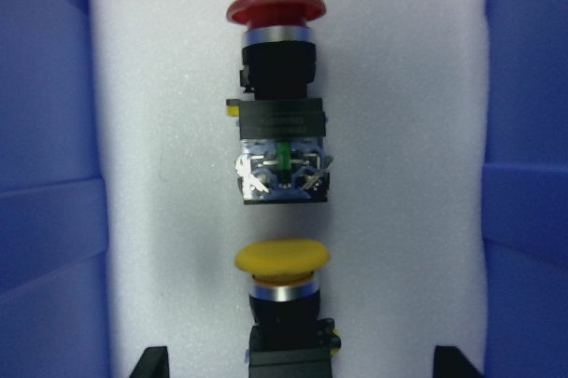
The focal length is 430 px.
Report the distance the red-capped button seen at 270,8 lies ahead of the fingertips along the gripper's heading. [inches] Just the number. 0.4
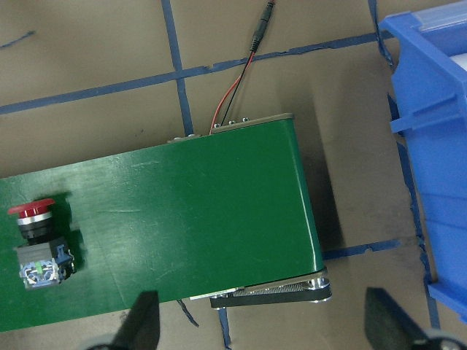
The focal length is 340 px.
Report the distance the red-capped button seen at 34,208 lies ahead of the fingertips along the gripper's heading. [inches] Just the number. 6.2
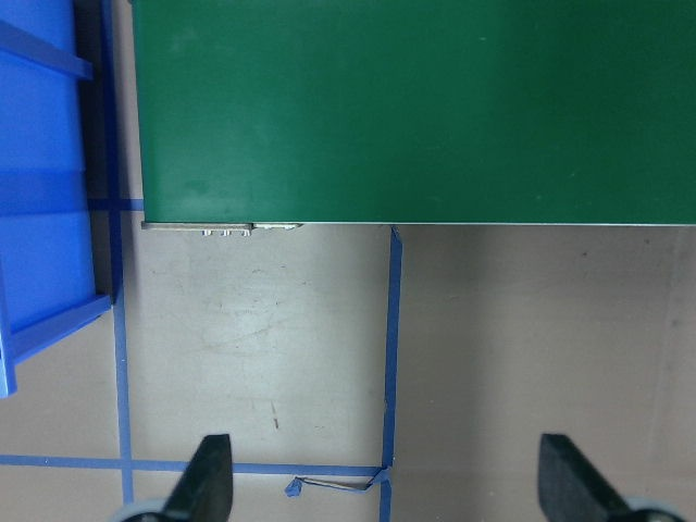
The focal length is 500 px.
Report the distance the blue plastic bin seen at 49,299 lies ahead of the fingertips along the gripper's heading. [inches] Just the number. 8.1
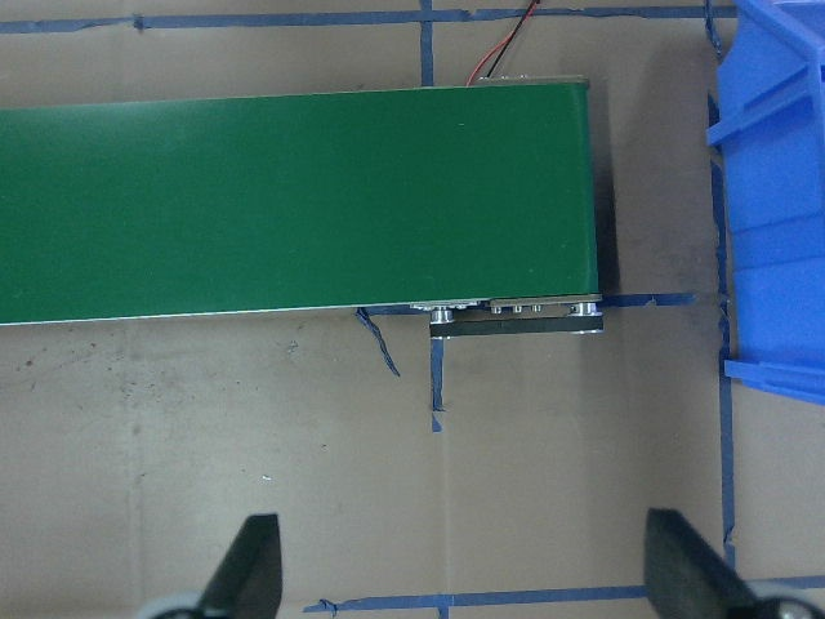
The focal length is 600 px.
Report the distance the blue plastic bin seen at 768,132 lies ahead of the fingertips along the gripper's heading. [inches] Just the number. 11.1
